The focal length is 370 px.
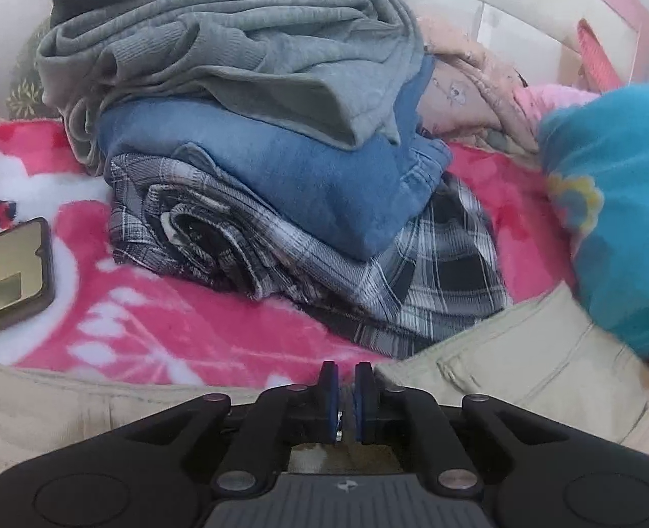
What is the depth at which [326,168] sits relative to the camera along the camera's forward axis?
0.166 meters

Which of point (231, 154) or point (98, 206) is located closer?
point (231, 154)

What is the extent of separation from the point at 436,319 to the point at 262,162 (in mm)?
125

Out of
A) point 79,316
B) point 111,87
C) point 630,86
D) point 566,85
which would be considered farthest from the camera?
point 566,85

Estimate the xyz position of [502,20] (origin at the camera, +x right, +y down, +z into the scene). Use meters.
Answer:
(0.355, -0.508, 0.606)

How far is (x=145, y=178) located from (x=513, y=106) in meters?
0.487

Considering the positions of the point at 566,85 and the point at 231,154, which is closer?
the point at 231,154

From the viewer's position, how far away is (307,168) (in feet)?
0.543

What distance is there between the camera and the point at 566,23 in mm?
633

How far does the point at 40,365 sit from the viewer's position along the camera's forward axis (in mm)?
124

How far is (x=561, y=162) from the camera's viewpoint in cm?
28.9

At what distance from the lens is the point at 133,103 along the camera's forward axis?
0.636 ft

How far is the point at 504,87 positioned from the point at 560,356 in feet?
1.494

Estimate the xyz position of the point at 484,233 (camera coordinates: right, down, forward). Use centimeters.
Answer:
(11.6, -2.3, 26.0)

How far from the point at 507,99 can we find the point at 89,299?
53.3cm

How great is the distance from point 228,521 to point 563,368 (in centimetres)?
19.6

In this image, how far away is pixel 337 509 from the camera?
47 millimetres

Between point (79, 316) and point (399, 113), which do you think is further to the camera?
point (399, 113)

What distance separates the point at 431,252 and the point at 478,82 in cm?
31.9

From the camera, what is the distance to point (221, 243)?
18.0cm

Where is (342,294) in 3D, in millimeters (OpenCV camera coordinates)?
(9, 15, 182)

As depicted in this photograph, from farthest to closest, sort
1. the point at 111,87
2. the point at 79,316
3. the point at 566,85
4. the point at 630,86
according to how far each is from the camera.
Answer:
1. the point at 566,85
2. the point at 630,86
3. the point at 111,87
4. the point at 79,316

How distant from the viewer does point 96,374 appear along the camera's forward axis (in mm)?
129
